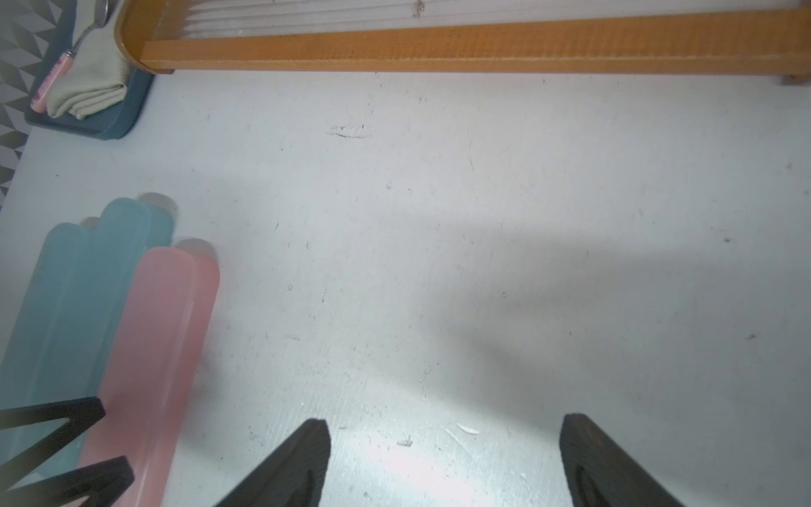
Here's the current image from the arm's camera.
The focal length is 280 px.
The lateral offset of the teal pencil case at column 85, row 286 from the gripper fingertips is 31.3 cm to the left.
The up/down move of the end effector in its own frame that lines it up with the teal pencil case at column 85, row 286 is 4.5 cm down.
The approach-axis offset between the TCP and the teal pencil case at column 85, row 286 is 15.8 cm.
